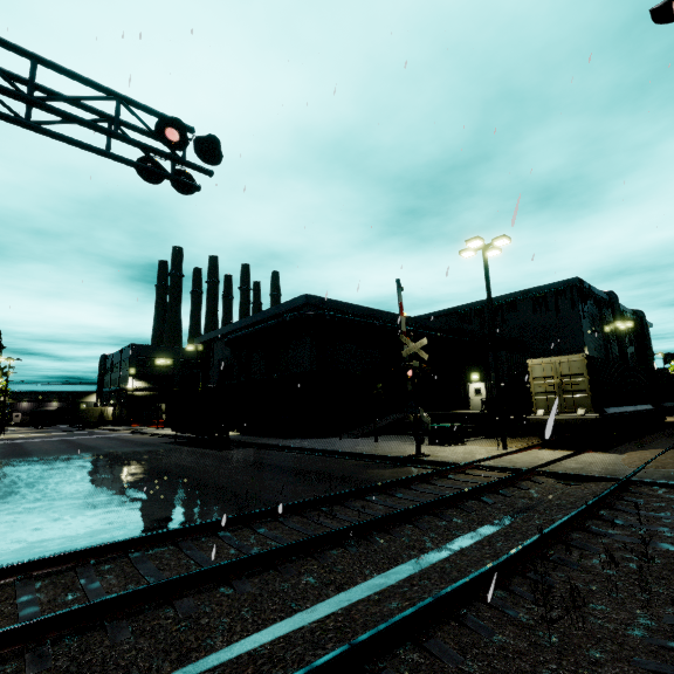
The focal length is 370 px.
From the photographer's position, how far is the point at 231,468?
15685mm

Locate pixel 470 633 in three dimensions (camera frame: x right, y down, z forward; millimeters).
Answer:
(1349, 2986, 3704)

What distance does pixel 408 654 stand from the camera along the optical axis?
341 cm

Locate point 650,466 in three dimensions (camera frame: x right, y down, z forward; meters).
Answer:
(9.73, 4.04, 11.42)

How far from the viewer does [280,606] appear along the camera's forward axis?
4.49 metres

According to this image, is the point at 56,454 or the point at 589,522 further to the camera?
the point at 56,454

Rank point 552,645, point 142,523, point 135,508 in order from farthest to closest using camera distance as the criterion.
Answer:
point 135,508 → point 142,523 → point 552,645

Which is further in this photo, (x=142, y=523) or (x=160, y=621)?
(x=142, y=523)

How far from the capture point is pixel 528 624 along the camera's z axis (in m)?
3.84

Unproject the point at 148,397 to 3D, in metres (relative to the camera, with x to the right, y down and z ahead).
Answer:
(-35.19, 11.39, 70.34)

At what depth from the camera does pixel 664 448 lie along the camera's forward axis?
1489cm

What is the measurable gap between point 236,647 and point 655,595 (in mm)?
4805

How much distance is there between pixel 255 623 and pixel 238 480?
933cm

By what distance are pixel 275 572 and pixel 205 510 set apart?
463cm

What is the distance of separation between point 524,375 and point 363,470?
26.3 metres

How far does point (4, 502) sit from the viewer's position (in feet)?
35.4

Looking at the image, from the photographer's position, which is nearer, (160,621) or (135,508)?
(160,621)

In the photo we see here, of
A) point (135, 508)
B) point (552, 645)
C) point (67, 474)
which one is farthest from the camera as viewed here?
point (67, 474)

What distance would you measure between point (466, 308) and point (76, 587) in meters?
51.4

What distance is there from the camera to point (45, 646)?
362cm

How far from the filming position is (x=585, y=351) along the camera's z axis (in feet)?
133

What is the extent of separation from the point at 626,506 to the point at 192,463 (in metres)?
16.3

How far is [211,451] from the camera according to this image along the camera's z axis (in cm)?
2291
